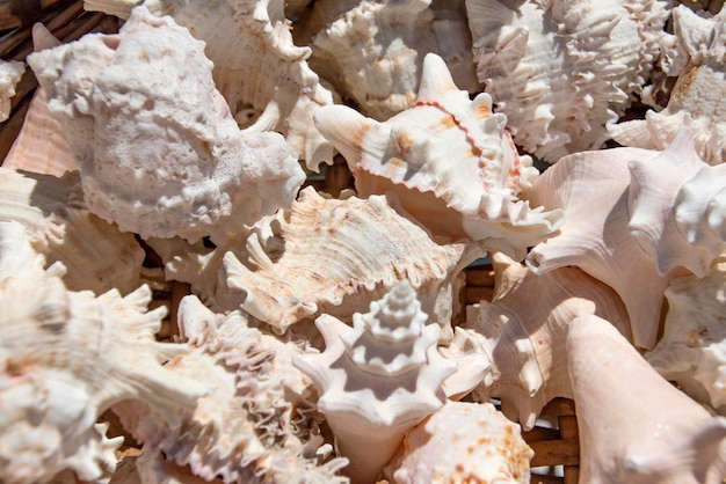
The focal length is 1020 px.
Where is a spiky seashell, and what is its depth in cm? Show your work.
Location: (160, 134)
Edge pixels: (58, 46), (258, 218)
Size in the image = sqrt((258 - 58)^2 + (218 - 46)^2) = 264 px
Actual size ≈ 9.5 cm
Distance = focal length * actual size / size in the image = 1020 * 9.5 / 264 = 36.7 cm
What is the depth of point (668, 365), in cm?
39.3
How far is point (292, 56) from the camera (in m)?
0.42
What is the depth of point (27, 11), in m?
0.42
